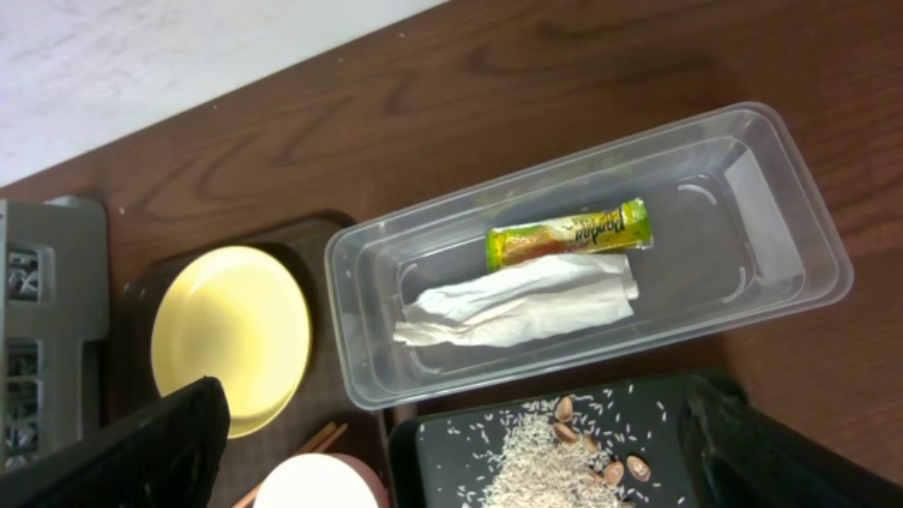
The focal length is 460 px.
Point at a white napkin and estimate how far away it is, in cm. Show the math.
Pixel: (562, 294)
Opposite edges: (395, 332), (631, 276)
Size in the image = sqrt((631 - 395)**2 + (332 - 276)**2) = 243 px
Real size ~ 19.6 cm
Depth = focal length * real size / size in the image = 460 * 19.6 / 243 = 37.1 cm
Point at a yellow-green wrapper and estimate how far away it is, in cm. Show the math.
Pixel: (584, 233)
Opposite edges: (487, 245), (648, 221)
Size in the image = sqrt((648 - 487)**2 + (245 - 221)**2) = 163 px
Real size ~ 12.8 cm
Depth = focal length * real size / size in the image = 460 * 12.8 / 163 = 36.1 cm
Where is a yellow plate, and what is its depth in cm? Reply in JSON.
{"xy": [233, 322], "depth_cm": 47.2}
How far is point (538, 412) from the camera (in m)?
0.38
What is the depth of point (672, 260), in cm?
36.6
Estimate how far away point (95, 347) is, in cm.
50.0
